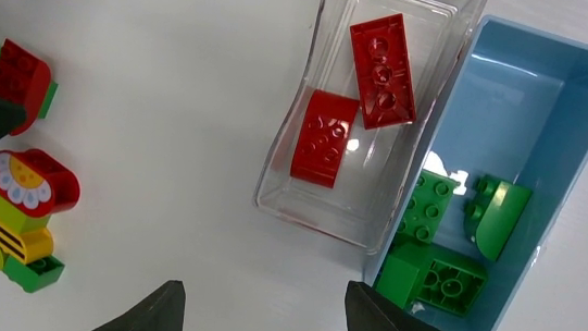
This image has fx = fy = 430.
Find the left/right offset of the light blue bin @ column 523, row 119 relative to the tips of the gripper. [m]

0.165 metres to the right.

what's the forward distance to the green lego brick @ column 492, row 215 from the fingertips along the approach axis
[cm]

Approximately 9.2 centimetres.

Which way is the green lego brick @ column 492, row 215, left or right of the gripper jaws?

Right.

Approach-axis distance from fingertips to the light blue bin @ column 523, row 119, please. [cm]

Approximately 14.8 centimetres.

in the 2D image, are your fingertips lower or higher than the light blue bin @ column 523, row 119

Lower.

